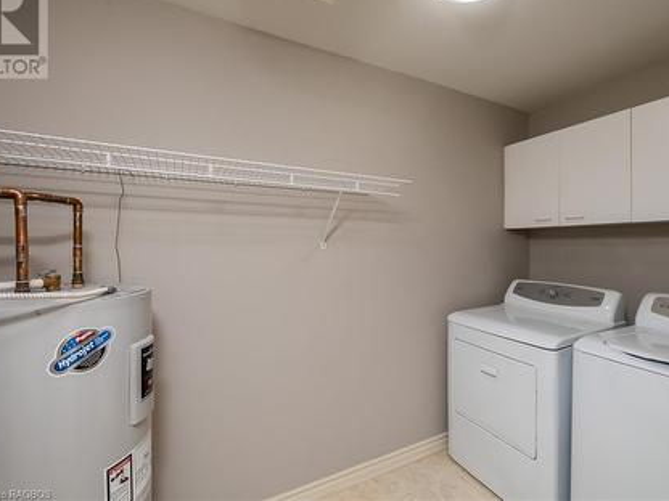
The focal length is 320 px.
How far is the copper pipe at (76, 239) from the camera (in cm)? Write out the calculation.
Opposite edges: (33, 191), (82, 286)
Physical span ≈ 37.1 cm
Apparent span = sqrt((82 - 33)^2 + (286 - 191)^2) = 107 px
Distance = focal length * physical span / apparent span = 320 * 37.1 / 107 = 111.0 cm
